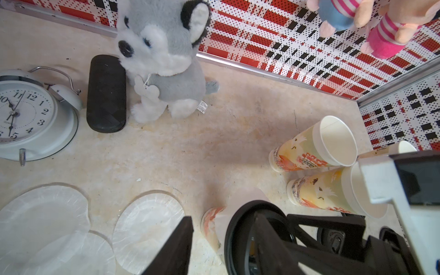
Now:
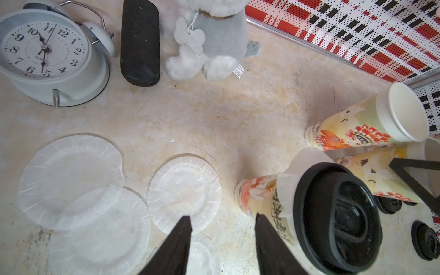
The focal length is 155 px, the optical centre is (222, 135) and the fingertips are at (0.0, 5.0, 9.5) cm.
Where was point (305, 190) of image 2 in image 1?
[231, 229]
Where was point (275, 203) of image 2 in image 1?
[216, 238]
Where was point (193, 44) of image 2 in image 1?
[151, 96]
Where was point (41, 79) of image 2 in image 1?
[7, 142]
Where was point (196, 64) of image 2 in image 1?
[158, 109]
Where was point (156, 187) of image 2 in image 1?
[122, 227]
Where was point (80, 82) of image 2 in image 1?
[47, 138]
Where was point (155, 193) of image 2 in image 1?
[121, 233]
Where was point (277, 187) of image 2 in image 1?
[216, 227]
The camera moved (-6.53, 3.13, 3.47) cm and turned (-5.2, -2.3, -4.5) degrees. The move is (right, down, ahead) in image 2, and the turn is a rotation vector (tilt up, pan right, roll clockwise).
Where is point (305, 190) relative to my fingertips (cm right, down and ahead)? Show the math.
In image 1: (231, 229)
Lens distortion: small
Corrected for the turn = (231, 229) rotated by (5.2, 2.3, 4.5) degrees = (230, 212)
Parallax in x = 230 - 305 = -75 px
Pixels from centre = 230 - 222 = 8 px
Depth = (focal length * move right - pixels from centre * move ahead) / parallax = (155 * (-6.53) - 8 * 3.47) / (-75) = (-1012.15 - 27.76) / (-75) = -1039.91 / (-75) = 13.9 cm
Right of the camera ≈ 7.5 cm
Down from the camera ≈ 4.6 cm
From the fingertips = (right, down, depth) - fingertips = (7.5, 4.6, 13.9) - (0.0, 5.0, 9.5) = (7.5, -0.4, 4.4) cm
Between the fingers? no
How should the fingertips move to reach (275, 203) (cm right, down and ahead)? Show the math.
In image 1: (216, 238)
Lens distortion: small
Corrected for the turn = (216, 238) rotated by (5.2, 2.3, 4.5) degrees = (215, 218)
Parallax in x = 215 - 275 = -60 px
Pixels from centre = 215 - 222 = -7 px
Depth = (focal length * move right - pixels from centre * move ahead) / parallax = (155 * (-6.53) - (-7) * 3.47) / (-60) = (-1012.15 - (-24.29)) / (-60) = -987.86 / (-60) = 16.5 cm
Right of the camera ≈ 5.6 cm
Down from the camera ≈ 6.7 cm
From the fingertips = (right, down, depth) - fingertips = (5.6, 6.7, 16.5) - (0.0, 5.0, 9.5) = (5.6, 1.7, 7.0) cm
Between the fingers? no
